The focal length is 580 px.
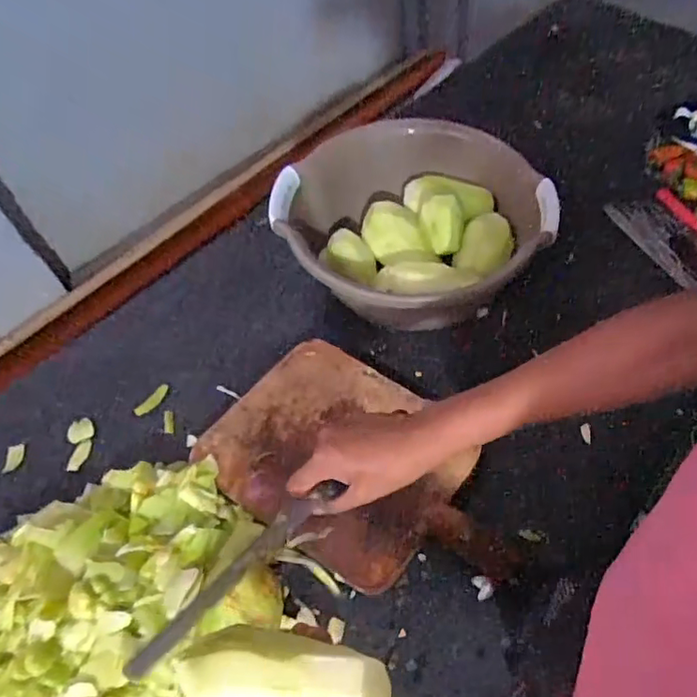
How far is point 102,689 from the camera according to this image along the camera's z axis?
559 millimetres

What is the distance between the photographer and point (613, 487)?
616 mm

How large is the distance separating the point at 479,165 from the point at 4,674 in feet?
2.79

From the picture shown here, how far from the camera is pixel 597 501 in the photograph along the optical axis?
0.62 m

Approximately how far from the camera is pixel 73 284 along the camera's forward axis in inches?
65.17

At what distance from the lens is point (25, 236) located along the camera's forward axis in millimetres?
1492

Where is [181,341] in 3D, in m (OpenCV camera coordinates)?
(-0.236, -0.003, 0.916)

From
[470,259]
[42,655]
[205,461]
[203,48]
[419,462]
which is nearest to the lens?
[419,462]

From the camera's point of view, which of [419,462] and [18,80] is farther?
[18,80]

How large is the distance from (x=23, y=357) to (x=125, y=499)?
0.74 m

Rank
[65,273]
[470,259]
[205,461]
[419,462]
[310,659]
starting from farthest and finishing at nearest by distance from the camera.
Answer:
[65,273] > [470,259] > [205,461] > [419,462] > [310,659]

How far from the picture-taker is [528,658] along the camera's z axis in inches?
21.93

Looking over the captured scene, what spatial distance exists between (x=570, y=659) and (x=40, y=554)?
55.9 cm

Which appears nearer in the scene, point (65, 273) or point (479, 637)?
point (479, 637)

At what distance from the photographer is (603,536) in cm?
60.5

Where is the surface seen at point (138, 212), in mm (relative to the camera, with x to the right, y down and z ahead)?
(-483, -312, 1541)

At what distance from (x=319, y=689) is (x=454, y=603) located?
307mm

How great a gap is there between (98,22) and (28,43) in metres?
0.16

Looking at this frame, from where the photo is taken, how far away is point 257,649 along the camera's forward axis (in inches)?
14.49

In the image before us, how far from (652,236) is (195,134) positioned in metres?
1.00

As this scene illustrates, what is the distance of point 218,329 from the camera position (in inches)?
36.19

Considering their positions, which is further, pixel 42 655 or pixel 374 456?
pixel 42 655

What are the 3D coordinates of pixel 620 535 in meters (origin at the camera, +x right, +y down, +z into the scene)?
(0.310, 0.213, 0.600)
